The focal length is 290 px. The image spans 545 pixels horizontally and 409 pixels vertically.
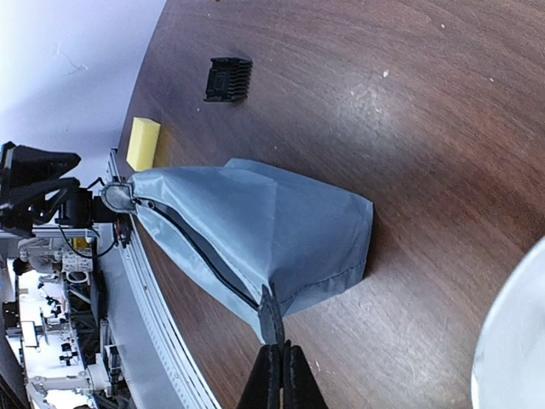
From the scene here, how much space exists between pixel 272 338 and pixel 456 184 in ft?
0.423

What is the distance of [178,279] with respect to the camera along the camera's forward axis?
386 millimetres

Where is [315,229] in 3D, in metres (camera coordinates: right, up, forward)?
(0.020, -0.014, 0.151)

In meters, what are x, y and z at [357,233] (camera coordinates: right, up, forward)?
(0.050, -0.019, 0.174)

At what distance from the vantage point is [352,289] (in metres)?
0.192

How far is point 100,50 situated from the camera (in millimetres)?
520

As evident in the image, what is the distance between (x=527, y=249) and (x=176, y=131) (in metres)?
0.419

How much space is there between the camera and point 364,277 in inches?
7.35

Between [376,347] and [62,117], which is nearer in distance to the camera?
[376,347]

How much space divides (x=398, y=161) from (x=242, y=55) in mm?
213

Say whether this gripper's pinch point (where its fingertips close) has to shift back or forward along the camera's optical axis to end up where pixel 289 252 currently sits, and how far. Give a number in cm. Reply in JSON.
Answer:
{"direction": "forward", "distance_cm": 3.8}

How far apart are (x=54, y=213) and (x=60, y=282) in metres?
3.681

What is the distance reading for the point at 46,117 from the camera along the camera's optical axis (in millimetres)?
549

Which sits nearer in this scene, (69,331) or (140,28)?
(140,28)

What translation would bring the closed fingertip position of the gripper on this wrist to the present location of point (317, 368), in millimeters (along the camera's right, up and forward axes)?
(32, -82, 118)

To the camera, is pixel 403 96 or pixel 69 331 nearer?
pixel 403 96

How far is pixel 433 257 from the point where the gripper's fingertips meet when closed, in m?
0.112

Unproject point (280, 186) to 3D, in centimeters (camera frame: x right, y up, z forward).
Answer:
(0.2, 1.0, 17.8)

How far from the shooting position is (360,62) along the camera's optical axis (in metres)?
0.189

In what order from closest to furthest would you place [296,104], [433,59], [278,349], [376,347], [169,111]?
1. [278,349]
2. [433,59]
3. [376,347]
4. [296,104]
5. [169,111]

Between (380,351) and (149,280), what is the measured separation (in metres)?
0.428

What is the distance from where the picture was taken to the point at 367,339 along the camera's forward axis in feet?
0.595

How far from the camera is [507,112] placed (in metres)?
0.120

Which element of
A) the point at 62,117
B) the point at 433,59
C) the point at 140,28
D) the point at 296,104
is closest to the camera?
the point at 433,59

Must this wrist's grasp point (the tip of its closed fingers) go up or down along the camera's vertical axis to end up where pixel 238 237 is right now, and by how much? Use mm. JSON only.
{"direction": "up", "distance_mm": 39}

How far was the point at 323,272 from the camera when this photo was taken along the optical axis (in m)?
0.148

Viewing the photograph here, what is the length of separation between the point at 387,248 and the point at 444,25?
15.3 cm
